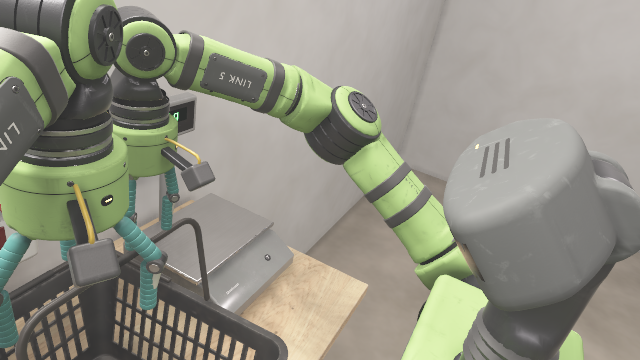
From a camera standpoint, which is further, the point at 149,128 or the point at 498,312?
the point at 149,128

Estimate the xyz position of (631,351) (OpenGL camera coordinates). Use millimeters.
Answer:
(1817, -1000, -2525)

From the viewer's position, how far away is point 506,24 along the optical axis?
3.481 metres

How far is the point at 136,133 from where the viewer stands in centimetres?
45.3

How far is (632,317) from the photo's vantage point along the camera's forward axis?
2813 millimetres

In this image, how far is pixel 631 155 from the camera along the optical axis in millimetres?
3397

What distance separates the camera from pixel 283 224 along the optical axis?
2256 mm

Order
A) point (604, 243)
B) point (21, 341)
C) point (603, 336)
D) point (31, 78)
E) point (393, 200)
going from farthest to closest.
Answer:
point (603, 336) → point (393, 200) → point (21, 341) → point (604, 243) → point (31, 78)

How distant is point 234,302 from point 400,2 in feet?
7.299

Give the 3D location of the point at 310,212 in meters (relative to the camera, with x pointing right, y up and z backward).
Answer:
(-0.056, -0.193, -2.566)

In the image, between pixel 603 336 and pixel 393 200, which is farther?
pixel 603 336

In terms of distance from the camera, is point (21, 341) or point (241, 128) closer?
point (21, 341)

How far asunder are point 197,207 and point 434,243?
81.8cm

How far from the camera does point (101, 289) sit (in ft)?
2.717

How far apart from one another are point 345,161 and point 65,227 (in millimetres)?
384

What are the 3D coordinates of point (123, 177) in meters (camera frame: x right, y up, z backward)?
(-0.144, 0.002, -0.316)

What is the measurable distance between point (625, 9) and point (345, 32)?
2379 millimetres

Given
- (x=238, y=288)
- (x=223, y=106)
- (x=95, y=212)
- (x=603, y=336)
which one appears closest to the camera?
(x=95, y=212)

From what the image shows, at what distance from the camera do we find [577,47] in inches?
130.62

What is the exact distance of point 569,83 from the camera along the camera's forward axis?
11.228 ft

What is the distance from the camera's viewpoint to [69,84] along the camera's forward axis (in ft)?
0.835

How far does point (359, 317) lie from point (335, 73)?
1302mm

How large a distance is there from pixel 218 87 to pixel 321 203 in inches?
87.30
